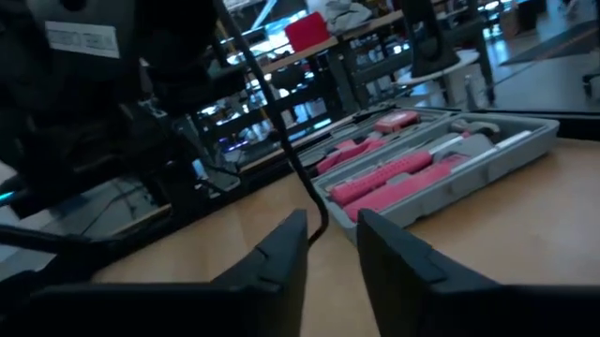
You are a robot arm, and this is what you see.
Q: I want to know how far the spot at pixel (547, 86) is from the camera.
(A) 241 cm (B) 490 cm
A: A
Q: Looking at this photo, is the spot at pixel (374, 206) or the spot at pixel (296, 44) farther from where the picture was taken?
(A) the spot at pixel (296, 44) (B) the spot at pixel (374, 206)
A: A
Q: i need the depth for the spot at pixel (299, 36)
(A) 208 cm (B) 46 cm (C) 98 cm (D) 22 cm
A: A
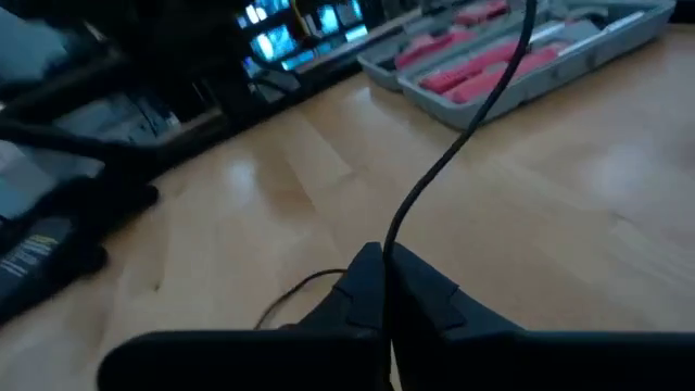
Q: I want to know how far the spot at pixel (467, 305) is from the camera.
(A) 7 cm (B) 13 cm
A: A
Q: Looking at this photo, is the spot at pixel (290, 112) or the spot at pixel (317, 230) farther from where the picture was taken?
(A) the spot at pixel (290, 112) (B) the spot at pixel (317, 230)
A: A
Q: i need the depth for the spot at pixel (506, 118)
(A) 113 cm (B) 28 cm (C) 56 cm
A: B
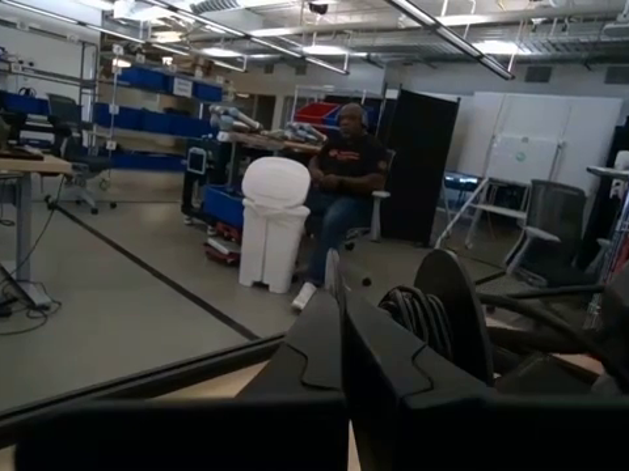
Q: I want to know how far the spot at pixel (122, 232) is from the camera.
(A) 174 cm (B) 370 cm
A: B
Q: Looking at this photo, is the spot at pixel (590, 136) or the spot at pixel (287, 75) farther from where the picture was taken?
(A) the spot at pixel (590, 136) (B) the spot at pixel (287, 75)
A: B
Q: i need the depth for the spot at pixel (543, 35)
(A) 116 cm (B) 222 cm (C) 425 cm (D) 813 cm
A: C
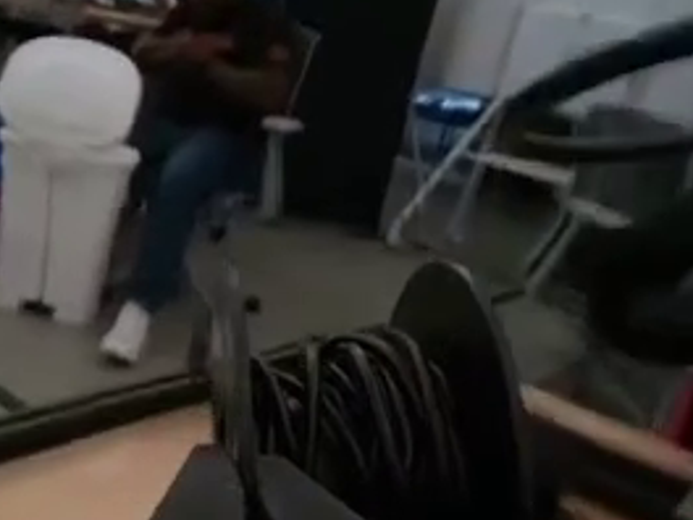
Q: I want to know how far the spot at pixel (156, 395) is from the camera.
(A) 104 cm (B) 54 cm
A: B
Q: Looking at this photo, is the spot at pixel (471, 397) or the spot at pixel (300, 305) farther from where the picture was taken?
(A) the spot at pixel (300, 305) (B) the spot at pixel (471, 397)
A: A
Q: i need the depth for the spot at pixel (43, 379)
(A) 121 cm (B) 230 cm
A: B
